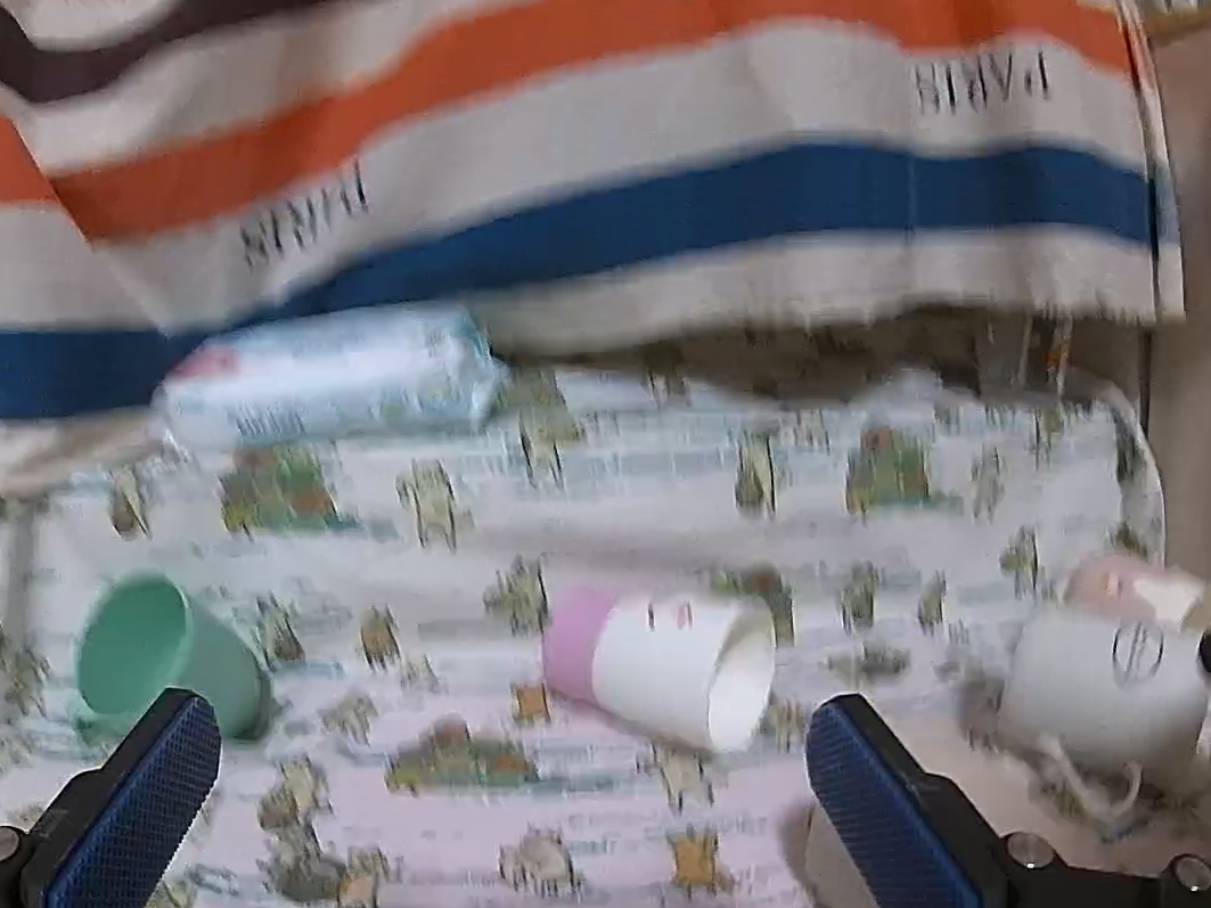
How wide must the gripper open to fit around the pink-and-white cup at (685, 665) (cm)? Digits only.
7.1
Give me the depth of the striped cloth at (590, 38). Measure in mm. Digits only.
385
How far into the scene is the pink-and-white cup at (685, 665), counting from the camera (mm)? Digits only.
312
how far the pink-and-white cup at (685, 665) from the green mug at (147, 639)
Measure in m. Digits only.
0.310
